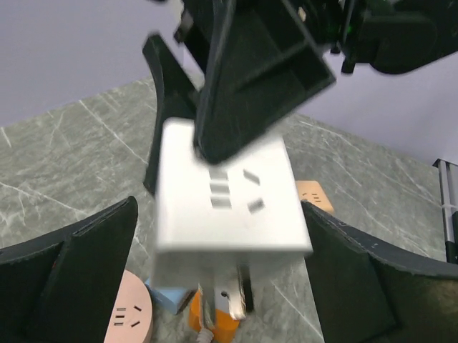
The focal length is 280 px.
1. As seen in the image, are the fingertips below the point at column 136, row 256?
no
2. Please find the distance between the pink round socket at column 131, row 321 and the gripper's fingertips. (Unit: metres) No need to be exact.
0.17 metres
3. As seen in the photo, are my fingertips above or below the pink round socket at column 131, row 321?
above
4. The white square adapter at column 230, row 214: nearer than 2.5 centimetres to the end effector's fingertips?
no
